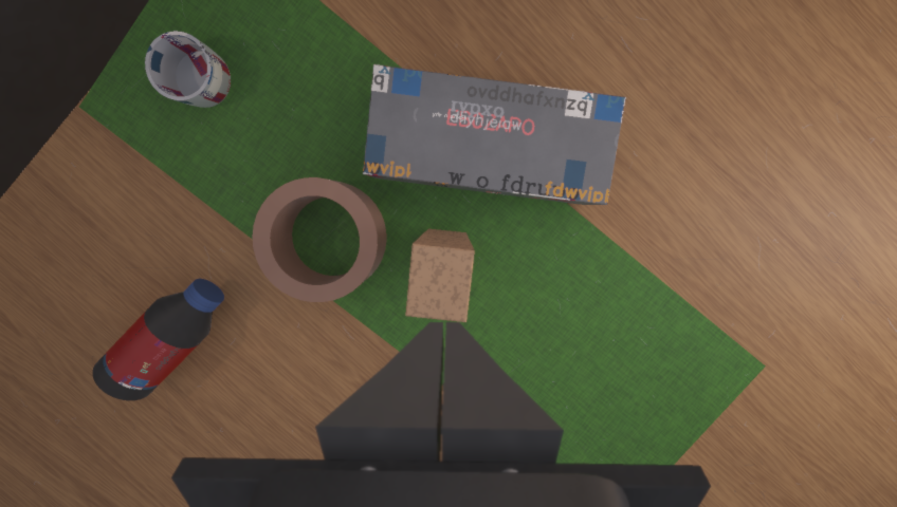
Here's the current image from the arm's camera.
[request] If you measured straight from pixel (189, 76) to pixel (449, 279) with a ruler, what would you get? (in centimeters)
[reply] 33 centimetres
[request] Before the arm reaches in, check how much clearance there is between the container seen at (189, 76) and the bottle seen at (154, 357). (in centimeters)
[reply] 15 centimetres
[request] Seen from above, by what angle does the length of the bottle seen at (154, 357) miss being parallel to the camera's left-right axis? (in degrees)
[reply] 44°
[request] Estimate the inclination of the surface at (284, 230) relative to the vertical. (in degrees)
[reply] 0°
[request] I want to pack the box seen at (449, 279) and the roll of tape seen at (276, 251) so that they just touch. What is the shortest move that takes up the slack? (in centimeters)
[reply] 4 centimetres
